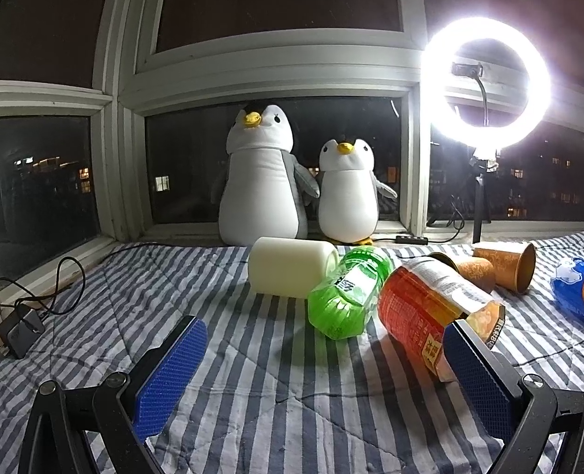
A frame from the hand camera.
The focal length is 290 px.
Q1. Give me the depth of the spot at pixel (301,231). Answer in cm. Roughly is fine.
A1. Approximately 55 centimeters.

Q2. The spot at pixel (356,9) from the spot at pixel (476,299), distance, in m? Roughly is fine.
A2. Approximately 0.63 meters.

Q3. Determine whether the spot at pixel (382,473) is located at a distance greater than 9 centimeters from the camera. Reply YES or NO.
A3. YES.

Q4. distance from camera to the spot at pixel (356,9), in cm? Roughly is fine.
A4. Approximately 48 centimeters.

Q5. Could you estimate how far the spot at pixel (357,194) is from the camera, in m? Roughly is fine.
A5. Approximately 0.52 meters.

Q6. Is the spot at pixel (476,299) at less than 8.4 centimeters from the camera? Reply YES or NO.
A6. NO.

